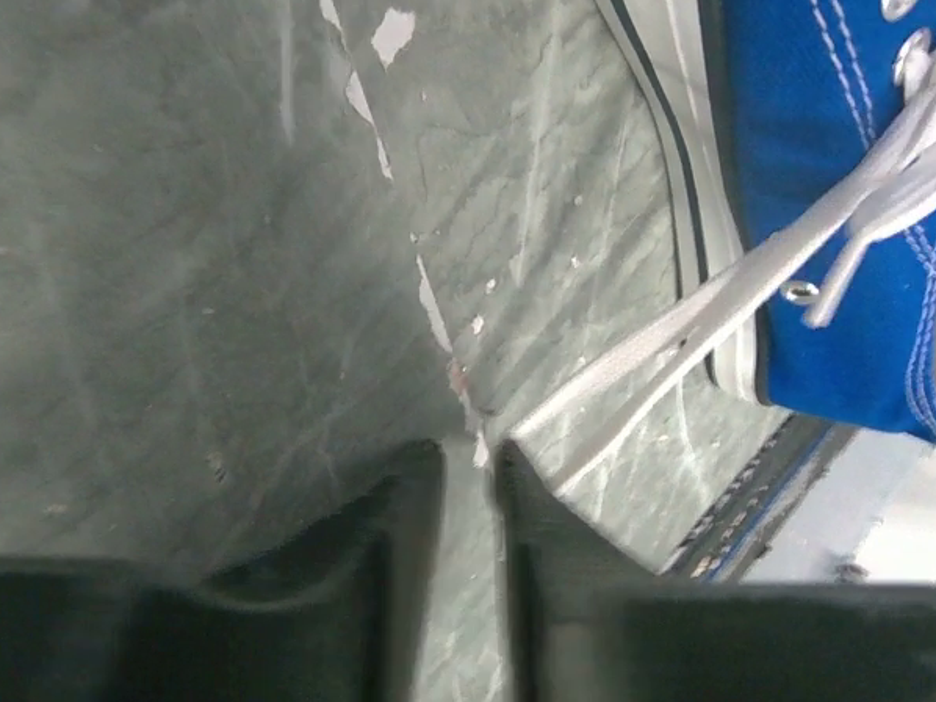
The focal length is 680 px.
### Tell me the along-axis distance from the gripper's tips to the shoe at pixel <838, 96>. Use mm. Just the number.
28

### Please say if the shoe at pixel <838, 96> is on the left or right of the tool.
right

